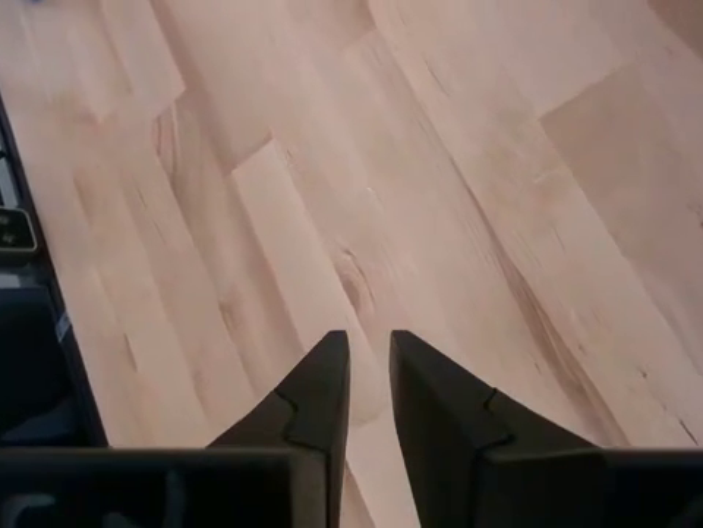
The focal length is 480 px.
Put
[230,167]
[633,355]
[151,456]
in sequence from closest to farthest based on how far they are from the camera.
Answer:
[151,456], [633,355], [230,167]

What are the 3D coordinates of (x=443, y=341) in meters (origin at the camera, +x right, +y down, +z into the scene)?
(0.051, 0.043, 0.267)

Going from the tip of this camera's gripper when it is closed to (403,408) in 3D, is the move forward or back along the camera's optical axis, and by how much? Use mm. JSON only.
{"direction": "back", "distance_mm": 19}

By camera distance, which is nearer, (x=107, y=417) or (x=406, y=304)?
(x=406, y=304)

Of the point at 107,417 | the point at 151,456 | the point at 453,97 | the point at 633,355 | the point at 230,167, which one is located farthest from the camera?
the point at 107,417

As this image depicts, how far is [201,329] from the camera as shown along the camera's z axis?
33.5cm

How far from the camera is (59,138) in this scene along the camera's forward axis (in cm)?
40.7

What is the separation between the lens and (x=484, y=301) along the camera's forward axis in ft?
0.851

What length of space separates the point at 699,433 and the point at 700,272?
0.073 m

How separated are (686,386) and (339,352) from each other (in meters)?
0.207

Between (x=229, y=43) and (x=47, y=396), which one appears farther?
(x=47, y=396)

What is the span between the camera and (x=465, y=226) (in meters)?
0.265

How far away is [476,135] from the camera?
264mm

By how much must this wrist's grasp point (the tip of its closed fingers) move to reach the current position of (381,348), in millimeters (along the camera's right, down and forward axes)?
(12, 30, 172)

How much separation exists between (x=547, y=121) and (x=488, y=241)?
0.224 feet

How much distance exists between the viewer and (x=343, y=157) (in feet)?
0.970

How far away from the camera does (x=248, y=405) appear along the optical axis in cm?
31.7

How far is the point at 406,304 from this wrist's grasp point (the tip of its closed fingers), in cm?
16.9

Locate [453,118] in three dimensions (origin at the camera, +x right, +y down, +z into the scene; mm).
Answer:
(57, -82, 269)

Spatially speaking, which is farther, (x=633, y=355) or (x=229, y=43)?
(x=229, y=43)

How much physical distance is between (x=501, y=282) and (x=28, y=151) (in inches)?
16.93

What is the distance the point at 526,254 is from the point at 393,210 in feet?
0.255

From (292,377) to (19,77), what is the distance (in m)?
0.507

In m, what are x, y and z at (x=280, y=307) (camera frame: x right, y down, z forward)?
(-0.047, 0.028, 0.310)

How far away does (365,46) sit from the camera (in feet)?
0.959

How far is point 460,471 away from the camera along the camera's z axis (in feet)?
0.209

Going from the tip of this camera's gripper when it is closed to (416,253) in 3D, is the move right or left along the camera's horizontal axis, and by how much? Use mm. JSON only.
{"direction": "right", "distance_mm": 31}
